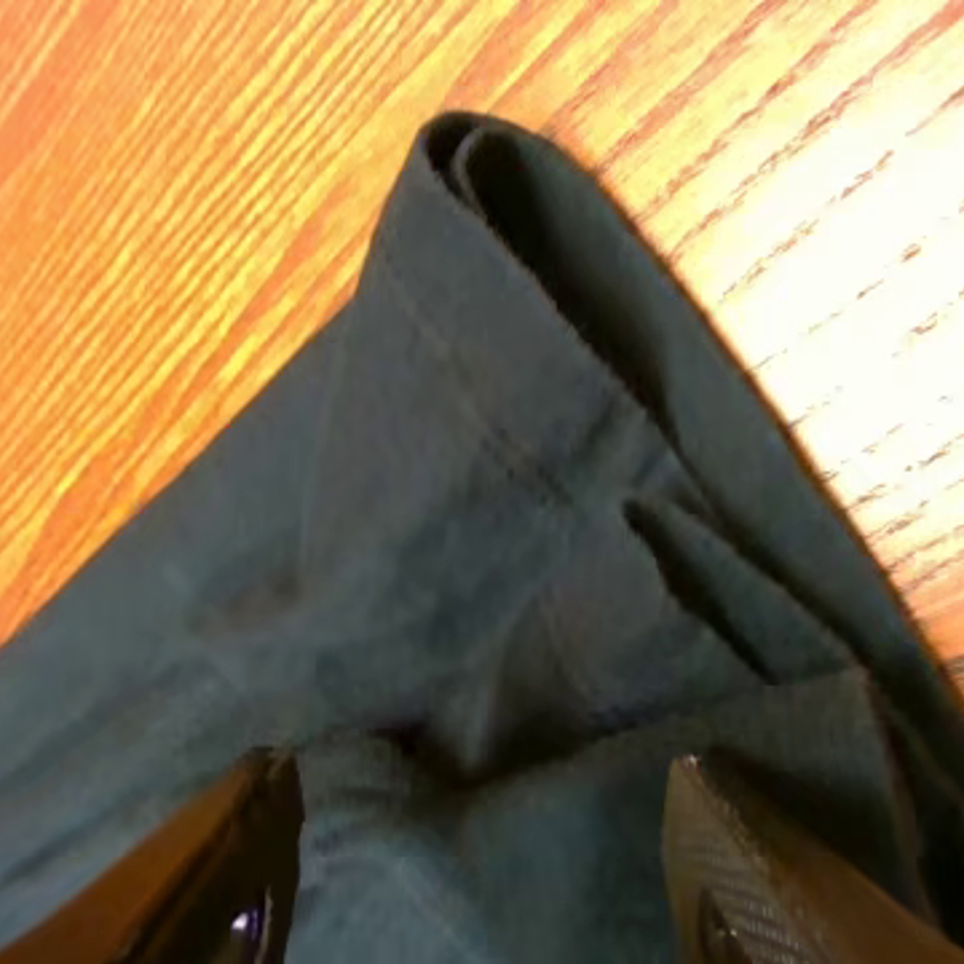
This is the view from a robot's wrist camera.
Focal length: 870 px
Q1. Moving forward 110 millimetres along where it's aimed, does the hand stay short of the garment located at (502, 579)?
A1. nope

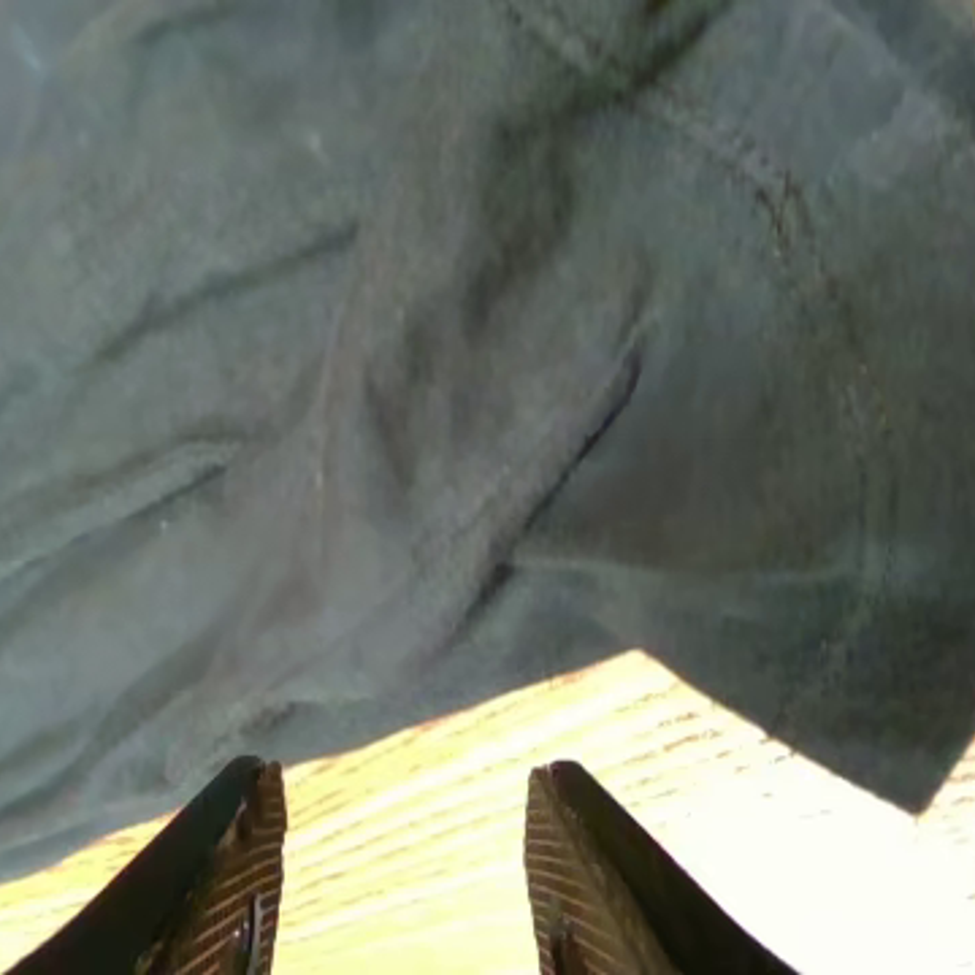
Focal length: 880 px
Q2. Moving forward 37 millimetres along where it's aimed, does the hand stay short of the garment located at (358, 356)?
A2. yep

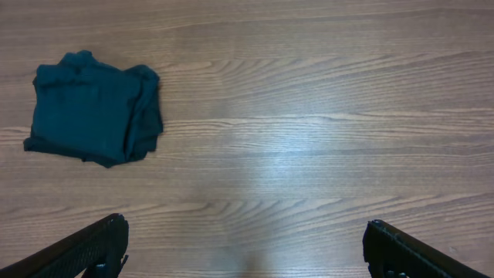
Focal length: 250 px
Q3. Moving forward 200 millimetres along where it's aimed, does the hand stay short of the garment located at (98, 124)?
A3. yep

